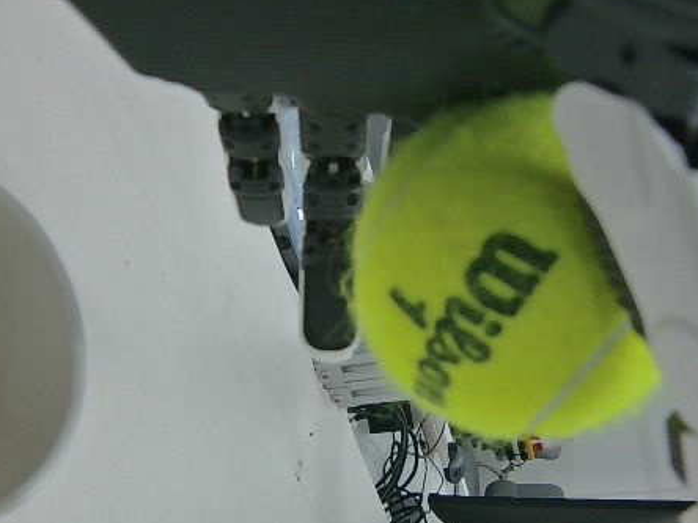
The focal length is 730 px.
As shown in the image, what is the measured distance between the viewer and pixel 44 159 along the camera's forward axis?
37.0 centimetres

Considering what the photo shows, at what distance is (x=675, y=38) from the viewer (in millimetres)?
67

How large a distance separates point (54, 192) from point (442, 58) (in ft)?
1.063

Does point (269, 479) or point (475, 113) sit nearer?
point (475, 113)

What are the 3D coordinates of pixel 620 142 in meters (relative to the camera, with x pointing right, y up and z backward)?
(0.029, 0.013, -0.078)

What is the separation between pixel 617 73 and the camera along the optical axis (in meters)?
0.075

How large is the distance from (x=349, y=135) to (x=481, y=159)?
0.064 metres

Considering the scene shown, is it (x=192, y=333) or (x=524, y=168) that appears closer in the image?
(x=524, y=168)

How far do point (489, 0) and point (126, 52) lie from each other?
0.046 meters

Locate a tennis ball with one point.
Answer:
[500, 272]

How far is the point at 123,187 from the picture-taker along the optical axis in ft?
1.417

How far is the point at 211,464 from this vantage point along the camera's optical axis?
18.79 inches

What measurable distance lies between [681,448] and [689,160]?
0.035m

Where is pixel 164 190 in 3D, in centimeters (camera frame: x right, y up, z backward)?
(-12.1, 4.6, -47.7)

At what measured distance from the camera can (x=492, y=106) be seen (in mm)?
101

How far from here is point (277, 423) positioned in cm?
59.0

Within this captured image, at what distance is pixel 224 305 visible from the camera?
20.96 inches

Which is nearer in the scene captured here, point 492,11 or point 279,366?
point 492,11
